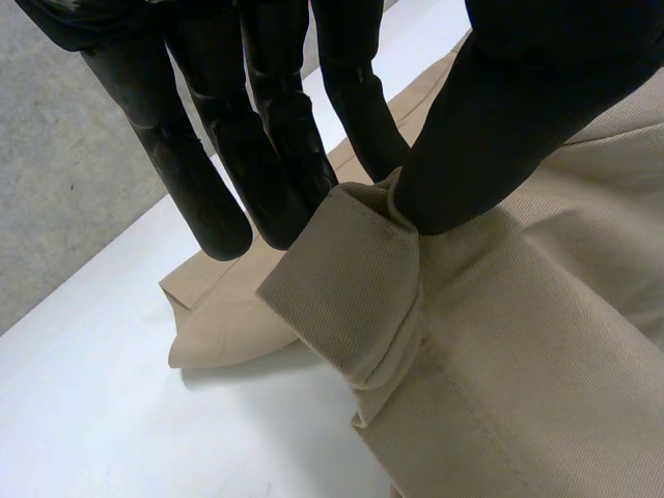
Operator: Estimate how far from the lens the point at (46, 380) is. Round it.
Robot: roughly 44cm
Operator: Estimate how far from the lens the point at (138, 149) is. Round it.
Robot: roughly 66cm
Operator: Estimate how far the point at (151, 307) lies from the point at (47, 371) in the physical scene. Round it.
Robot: roughly 15cm
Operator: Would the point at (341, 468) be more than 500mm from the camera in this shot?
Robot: no
